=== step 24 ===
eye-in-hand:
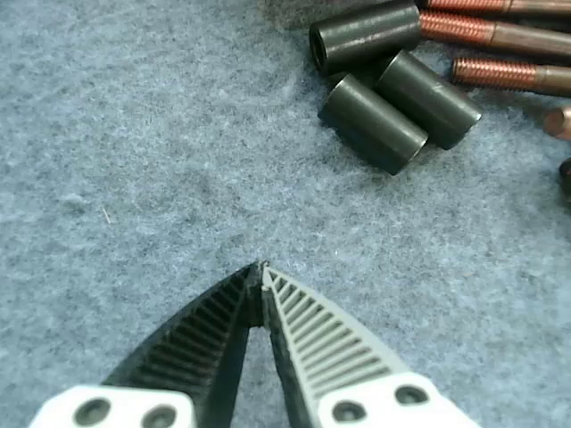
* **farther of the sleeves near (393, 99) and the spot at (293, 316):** sleeves near (393, 99)
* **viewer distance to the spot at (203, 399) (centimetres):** 7.8
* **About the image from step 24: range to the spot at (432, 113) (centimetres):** 13.1
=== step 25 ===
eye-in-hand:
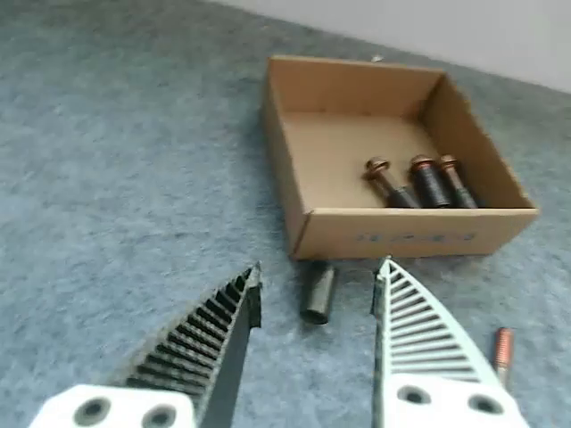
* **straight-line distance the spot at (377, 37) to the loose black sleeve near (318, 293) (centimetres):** 31.8
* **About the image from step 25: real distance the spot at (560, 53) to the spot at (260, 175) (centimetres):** 34.8
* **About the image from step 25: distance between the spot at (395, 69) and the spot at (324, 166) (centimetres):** 9.4
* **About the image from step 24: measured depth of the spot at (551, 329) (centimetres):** 13.8
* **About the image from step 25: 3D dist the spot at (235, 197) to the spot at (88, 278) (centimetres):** 10.4
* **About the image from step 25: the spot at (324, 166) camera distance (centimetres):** 30.4
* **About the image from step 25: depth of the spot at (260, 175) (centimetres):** 29.7
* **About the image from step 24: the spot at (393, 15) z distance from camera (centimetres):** 13.2
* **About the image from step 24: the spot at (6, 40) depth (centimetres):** 14.2
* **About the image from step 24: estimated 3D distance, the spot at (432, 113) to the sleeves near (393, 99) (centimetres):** 1.3
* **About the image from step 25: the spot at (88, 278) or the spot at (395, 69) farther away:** spot at (395, 69)
